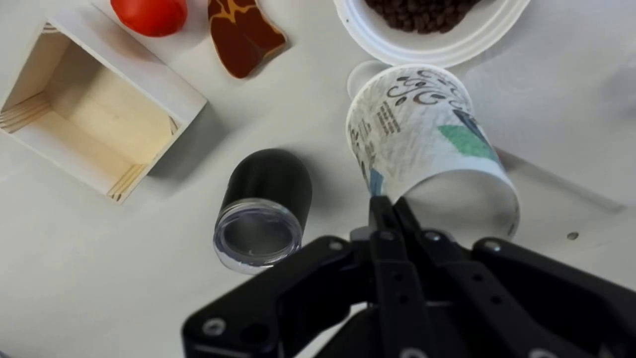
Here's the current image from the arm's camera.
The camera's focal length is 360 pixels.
Prompt: The point at (67, 80) is how far from the camera? I need it in cm.
Response: About 37.6 cm from the camera.

Prompt: Give me the range from the camera to the point at (359, 317). I need it in cm.
Response: Estimated at 9.2 cm.

Prompt: What depth would a depth sensor at the camera report for the point at (218, 206)? I need it in cm.
Response: Looks like 46.5 cm.

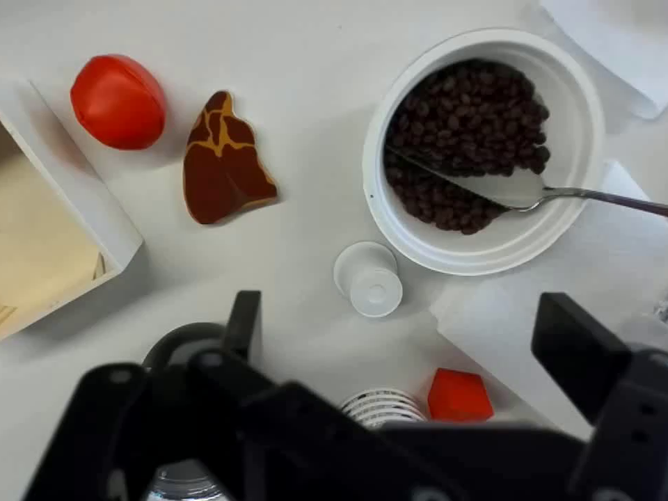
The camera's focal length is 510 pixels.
Prompt: The point at (94, 180) is how far from the camera? I need it in cm.
Response: About 34.5 cm from the camera.

Prompt: Give me the range from the camera to the point at (393, 357). I need it in cm.
Response: Estimated at 44.1 cm.

Prompt: What depth would a depth sensor at the camera report for the point at (247, 133)? I need it in cm.
Response: Looks like 35.1 cm.

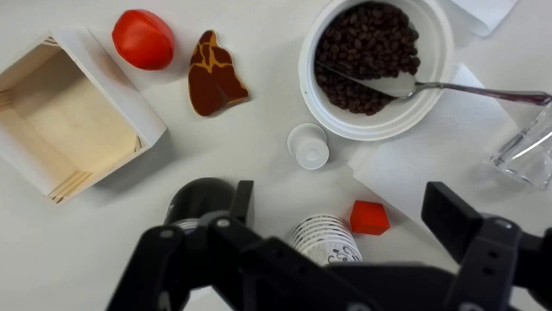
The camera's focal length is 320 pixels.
Prompt: The point at (508, 43) is how far from the camera? I need it in cm.
Response: About 36.9 cm from the camera.

Prompt: Give me the range from the camera to the point at (181, 80). I need it in cm.
Response: Estimated at 36.1 cm.

Prompt: What depth would a depth sensor at the camera report for the point at (332, 31)? I need it in cm.
Response: Looks like 33.1 cm.

